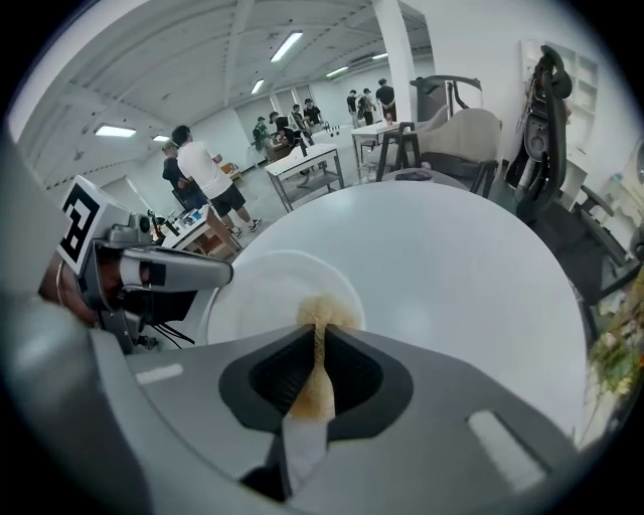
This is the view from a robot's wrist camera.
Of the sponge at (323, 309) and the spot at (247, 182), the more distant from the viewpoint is the spot at (247, 182).
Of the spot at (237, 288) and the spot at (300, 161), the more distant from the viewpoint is the spot at (300, 161).
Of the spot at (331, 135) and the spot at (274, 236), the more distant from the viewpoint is the spot at (331, 135).
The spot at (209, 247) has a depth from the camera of 1.44m.
